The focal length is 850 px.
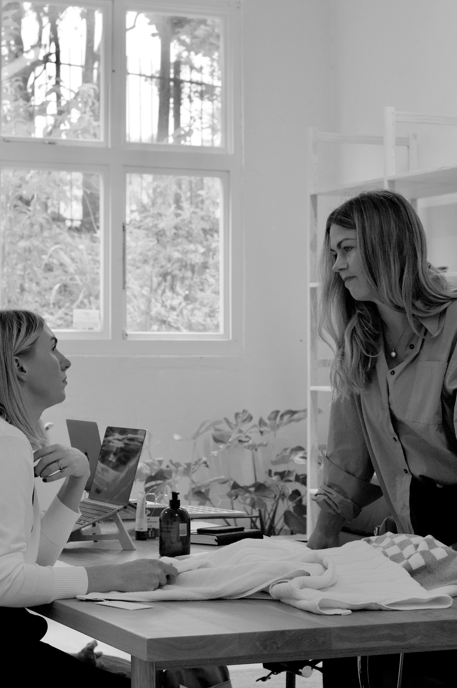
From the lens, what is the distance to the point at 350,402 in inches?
81.4

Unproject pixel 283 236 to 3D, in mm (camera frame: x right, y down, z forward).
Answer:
(321, -635, 4992)

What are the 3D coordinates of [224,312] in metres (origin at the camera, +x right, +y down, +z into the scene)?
(-0.02, -0.18, 4.97)

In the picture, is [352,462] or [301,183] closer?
[352,462]

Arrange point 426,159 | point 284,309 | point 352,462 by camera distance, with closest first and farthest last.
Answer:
1. point 352,462
2. point 426,159
3. point 284,309

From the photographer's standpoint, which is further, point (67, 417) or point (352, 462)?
point (67, 417)

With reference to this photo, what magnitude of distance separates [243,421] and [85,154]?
1.73 meters

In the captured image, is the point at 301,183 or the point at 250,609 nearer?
the point at 250,609

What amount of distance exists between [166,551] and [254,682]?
1.58 m

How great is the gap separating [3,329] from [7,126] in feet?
10.3

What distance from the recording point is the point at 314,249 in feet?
13.9

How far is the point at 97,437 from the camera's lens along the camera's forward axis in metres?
2.81

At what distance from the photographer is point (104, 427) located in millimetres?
4652

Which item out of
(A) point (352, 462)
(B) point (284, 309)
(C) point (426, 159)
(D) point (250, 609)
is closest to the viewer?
(D) point (250, 609)

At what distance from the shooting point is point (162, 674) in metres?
1.59

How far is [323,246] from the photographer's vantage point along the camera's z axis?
6.74ft

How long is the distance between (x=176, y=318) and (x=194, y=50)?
1.59 meters

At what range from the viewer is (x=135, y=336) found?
480cm

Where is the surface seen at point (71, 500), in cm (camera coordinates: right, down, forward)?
(-37, 37, 200)

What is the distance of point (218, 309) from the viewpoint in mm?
4996

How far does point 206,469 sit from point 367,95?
2289 mm

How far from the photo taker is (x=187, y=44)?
5.00 m

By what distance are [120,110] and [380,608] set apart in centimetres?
389
